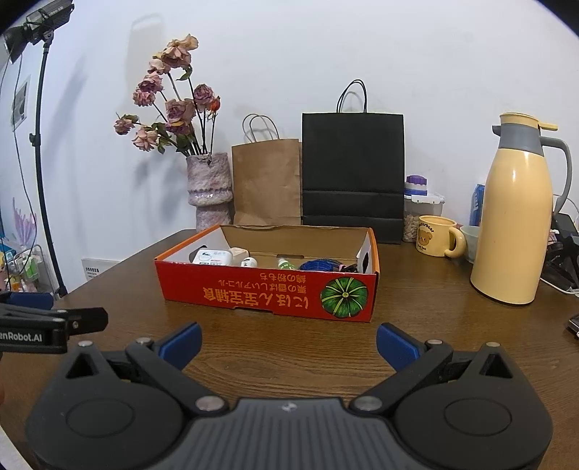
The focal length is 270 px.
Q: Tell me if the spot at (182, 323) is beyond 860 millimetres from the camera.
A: no
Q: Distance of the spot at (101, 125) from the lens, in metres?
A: 0.829 metres
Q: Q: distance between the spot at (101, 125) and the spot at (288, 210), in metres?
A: 0.929 metres
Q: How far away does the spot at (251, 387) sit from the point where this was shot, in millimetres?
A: 241 millimetres
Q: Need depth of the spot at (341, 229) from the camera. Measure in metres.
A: 0.527 metres
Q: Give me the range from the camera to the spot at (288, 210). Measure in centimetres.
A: 72.0 centimetres
